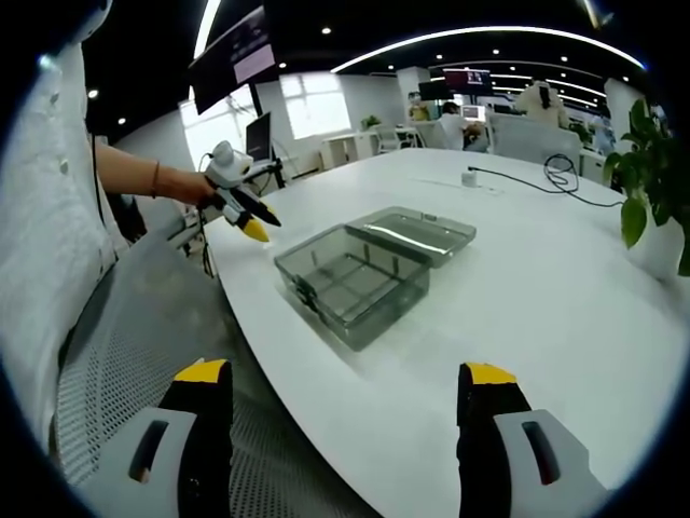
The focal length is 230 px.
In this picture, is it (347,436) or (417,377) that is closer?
(347,436)

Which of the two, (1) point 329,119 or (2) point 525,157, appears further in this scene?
(1) point 329,119

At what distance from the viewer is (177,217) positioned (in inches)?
86.27

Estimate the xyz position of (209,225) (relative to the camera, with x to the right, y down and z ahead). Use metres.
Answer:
(-0.508, -0.144, 0.733)

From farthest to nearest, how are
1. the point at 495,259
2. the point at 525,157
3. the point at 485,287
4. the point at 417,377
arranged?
the point at 525,157, the point at 495,259, the point at 485,287, the point at 417,377

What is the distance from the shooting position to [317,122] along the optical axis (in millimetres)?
4688

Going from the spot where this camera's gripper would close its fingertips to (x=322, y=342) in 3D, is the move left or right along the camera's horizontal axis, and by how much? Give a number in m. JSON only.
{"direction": "left", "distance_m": 0.028}

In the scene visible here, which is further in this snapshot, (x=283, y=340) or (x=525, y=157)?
(x=525, y=157)

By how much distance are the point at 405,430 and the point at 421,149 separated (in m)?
1.332

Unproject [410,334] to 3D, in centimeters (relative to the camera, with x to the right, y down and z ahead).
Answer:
(6.3, 6.9, 21.0)

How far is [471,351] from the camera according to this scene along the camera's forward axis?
0.573 feet

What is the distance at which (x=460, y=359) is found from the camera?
0.171 meters

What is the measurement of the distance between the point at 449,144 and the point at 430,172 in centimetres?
146.2

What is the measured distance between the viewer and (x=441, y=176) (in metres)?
0.628

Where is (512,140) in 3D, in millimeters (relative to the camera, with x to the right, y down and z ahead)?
(1123, -827, 1062)

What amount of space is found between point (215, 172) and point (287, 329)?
29.9 cm

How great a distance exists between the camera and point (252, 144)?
973 millimetres

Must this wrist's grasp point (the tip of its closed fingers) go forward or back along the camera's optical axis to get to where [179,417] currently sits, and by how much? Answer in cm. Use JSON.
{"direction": "back", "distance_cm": 7.2}

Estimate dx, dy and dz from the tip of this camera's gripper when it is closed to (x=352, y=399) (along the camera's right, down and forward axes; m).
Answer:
(0.001, 0.051, 0.040)

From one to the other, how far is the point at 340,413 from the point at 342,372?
41mm

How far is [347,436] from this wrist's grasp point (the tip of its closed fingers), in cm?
7.2

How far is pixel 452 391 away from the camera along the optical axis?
15.0 cm

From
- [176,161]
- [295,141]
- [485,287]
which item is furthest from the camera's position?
[295,141]

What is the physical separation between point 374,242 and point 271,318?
165mm

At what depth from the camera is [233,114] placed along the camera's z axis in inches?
144.12

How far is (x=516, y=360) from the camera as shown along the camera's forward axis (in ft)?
0.488

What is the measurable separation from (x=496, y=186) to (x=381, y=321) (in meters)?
0.545
